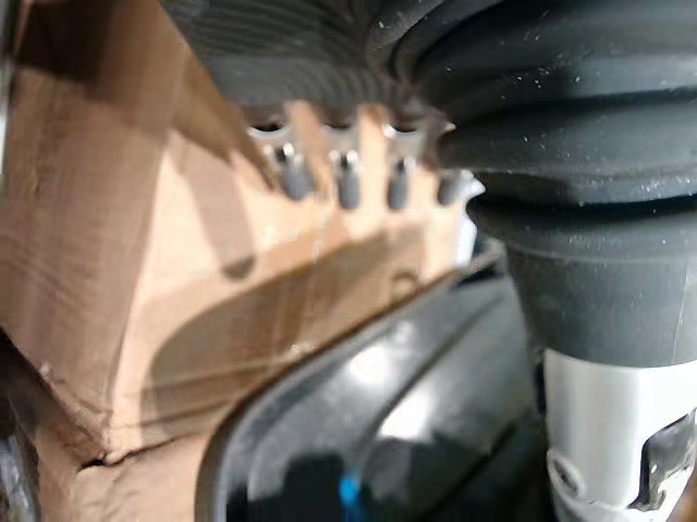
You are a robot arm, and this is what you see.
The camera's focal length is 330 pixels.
Of the point at (309,75) and the point at (581,82), the lower depth value goes to the point at (581,82).
The camera sees the point at (257,48) at a depth of 2.9 inches.
The distance between the lens and the point at (588,378) is 2.5 inches.
Between the point at (400,45) and the point at (258,84), the nearer to the camera turns out to be the point at (400,45).
From the lens, the point at (350,35) is about 2.7 inches away.
